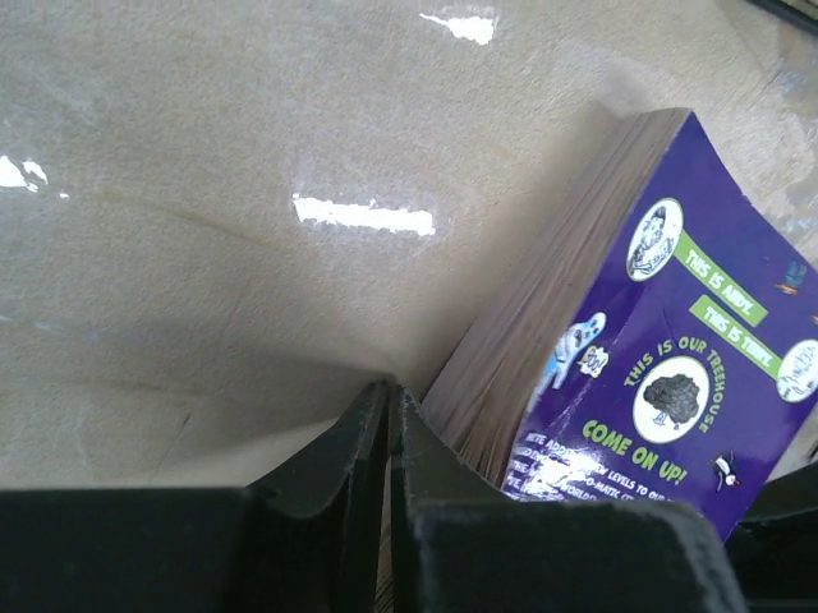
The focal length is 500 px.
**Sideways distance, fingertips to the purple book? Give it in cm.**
8.7 centimetres right

